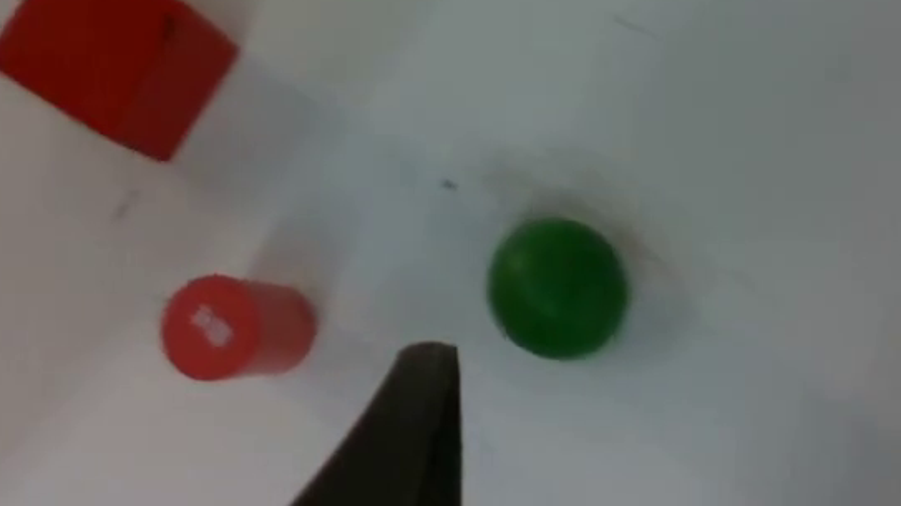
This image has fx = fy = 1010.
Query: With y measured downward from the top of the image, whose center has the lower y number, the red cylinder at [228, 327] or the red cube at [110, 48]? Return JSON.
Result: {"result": "the red cube"}
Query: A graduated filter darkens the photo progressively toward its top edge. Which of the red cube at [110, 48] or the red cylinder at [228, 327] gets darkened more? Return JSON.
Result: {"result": "the red cube"}
